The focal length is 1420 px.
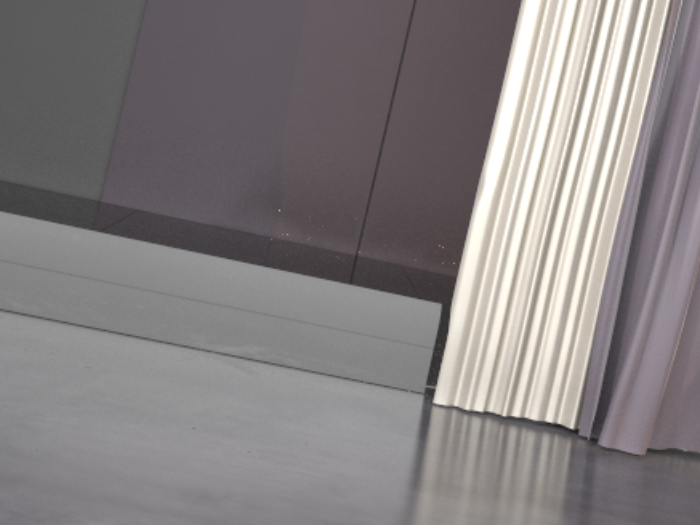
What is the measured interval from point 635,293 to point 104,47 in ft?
7.72

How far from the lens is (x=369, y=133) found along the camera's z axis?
5.58m

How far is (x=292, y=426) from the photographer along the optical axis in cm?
381

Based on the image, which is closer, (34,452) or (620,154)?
(34,452)

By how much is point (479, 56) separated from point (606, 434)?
1.83m

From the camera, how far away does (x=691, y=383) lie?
4437mm

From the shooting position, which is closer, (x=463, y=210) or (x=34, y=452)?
(x=34, y=452)

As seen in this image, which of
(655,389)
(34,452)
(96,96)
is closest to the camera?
(34,452)

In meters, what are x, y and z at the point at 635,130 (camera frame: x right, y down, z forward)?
(0.90, -0.42, 4.44)

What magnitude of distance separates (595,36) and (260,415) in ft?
5.23

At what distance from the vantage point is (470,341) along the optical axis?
452cm

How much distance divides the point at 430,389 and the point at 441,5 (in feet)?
5.47

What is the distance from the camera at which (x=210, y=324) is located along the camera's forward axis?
4628 mm

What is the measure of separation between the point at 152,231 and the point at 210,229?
509mm

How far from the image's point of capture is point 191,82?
5541 millimetres

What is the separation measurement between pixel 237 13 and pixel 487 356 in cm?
183

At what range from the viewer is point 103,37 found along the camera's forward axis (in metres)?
5.54

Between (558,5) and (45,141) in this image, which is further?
(45,141)

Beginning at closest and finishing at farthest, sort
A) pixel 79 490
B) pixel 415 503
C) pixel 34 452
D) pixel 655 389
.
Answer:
pixel 79 490 → pixel 34 452 → pixel 415 503 → pixel 655 389

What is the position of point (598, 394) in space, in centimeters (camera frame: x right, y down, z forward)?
(76, 41, 436)

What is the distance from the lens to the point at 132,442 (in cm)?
332

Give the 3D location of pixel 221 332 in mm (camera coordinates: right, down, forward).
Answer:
(-400, 217, 4630)

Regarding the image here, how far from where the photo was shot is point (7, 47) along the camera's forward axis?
5.53 m
